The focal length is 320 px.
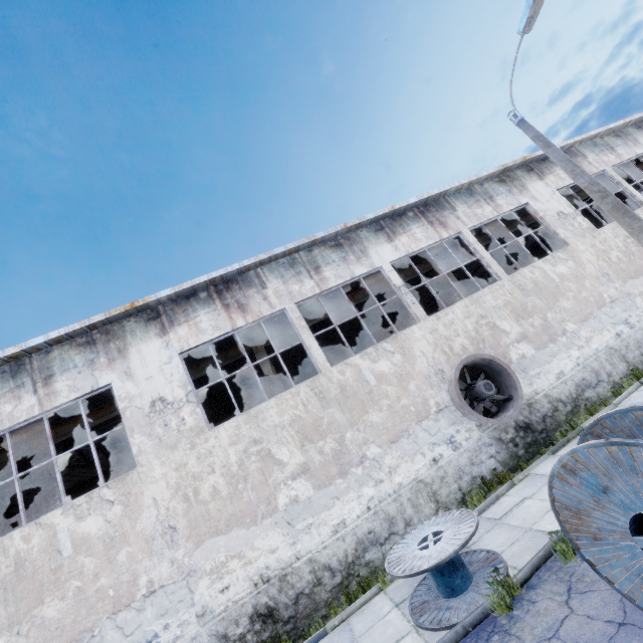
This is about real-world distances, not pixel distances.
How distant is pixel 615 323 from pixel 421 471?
32.5ft

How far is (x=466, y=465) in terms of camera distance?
9.60 metres

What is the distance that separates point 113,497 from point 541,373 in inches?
536

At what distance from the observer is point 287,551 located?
8258 millimetres

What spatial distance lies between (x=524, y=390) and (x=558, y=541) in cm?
602

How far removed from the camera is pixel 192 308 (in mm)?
10773

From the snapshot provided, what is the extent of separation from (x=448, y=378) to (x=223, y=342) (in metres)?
10.5

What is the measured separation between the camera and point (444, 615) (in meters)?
5.57

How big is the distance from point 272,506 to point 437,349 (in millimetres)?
7113

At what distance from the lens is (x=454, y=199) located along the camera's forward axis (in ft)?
46.8

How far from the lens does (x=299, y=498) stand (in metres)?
8.78

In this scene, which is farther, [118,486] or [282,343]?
[282,343]

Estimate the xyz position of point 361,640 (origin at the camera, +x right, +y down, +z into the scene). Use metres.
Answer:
(0.77, 6.22, 6.27)

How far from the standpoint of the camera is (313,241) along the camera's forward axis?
1210cm

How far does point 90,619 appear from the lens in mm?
7336

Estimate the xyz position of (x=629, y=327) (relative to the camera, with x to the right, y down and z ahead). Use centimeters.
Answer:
(1185, 21, 1237)

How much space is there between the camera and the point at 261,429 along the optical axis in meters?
9.42

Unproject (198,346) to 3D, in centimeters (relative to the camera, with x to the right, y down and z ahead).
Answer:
(-397, 79, 1037)

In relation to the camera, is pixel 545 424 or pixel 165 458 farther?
pixel 545 424

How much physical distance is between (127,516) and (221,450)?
2.67 m

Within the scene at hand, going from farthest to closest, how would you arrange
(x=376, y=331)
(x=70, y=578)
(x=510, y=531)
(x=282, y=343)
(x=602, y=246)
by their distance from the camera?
(x=376, y=331), (x=282, y=343), (x=602, y=246), (x=70, y=578), (x=510, y=531)

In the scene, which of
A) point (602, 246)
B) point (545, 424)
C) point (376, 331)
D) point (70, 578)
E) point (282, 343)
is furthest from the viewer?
point (376, 331)

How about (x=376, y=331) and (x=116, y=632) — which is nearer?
(x=116, y=632)
